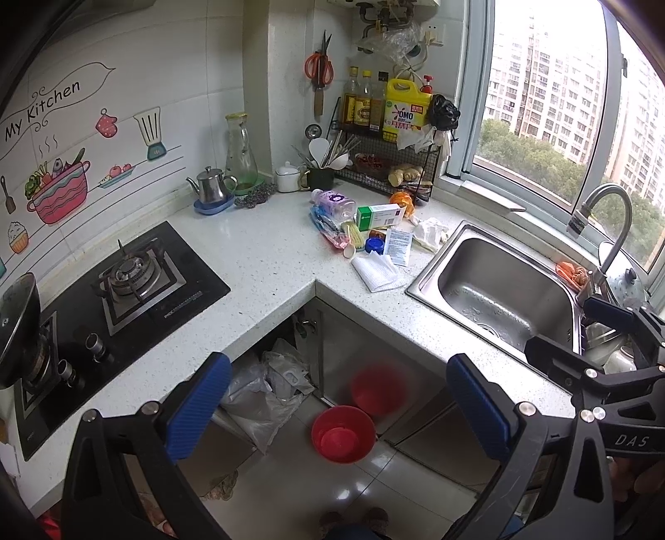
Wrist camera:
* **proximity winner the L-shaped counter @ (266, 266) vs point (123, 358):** point (123, 358)
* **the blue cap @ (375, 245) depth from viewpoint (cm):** 54.4
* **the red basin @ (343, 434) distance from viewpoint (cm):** 89.3
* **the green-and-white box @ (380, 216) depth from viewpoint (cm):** 58.9
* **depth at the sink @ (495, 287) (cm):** 68.0
